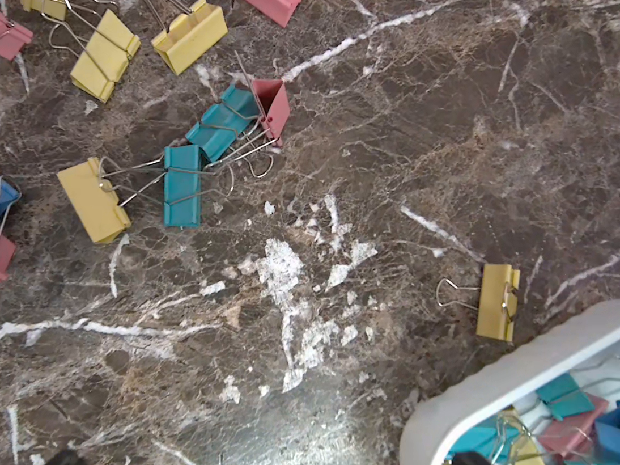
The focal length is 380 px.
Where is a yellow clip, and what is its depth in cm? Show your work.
Pixel: (89, 190)
Opposite edges: (76, 165), (114, 238)
Apparent span = √((114 - 76)² + (238 - 165)²) = 82 px
Real span ≈ 5.2 cm
Depth = focal length × real span / apparent span = 380 × 5.2 / 82 = 24.1 cm
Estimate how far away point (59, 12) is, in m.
0.270
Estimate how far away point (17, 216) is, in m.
0.267
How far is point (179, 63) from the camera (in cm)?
27.4
